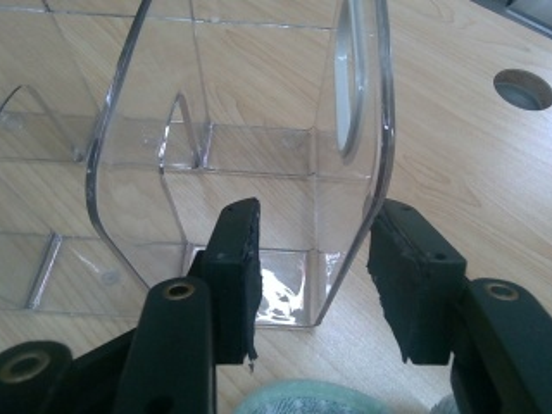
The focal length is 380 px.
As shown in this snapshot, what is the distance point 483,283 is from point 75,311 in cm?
20.8

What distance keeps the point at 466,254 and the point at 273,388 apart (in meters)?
0.143

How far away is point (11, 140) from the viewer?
0.266 m

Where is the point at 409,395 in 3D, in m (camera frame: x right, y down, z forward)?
(0.069, 0.097, 0.191)

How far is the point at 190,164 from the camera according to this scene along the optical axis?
0.260 m

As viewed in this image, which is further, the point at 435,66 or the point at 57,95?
the point at 435,66

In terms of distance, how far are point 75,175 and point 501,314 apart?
0.260 metres

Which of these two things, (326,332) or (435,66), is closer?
(326,332)

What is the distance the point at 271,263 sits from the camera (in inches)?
8.87

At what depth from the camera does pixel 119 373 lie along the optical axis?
64mm

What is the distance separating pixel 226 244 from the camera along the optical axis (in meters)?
0.082

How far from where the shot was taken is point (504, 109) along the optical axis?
11.65 inches

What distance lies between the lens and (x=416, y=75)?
31.2cm

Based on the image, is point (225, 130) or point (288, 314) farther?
point (225, 130)

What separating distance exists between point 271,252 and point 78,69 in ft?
0.729

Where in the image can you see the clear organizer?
(245, 156)

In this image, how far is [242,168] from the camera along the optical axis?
260mm

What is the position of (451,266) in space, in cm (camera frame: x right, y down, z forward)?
(3.4, 1.1, 7.1)
